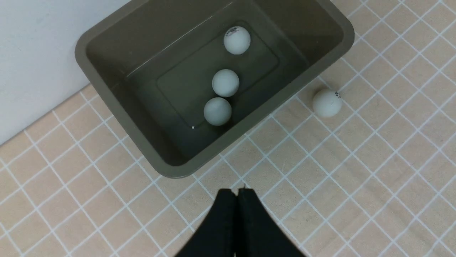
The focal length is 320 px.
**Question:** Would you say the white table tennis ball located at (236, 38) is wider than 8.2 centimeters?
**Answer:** No

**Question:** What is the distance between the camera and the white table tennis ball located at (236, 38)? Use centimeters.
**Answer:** Maybe 45.8 centimeters.

